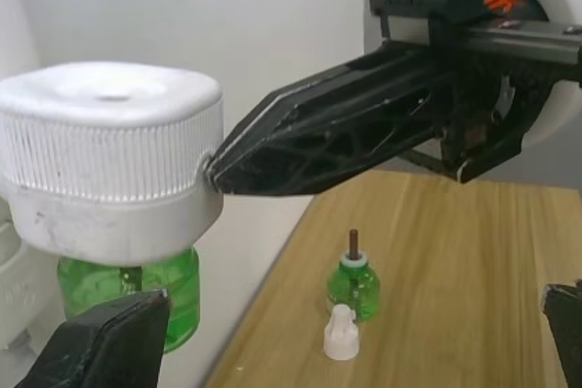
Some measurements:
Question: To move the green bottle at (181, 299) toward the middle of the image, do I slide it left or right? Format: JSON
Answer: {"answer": "right"}

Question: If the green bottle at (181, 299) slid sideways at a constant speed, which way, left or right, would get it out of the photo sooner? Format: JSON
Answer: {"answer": "left"}

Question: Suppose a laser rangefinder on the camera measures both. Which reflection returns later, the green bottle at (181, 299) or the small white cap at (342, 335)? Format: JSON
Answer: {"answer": "the small white cap"}

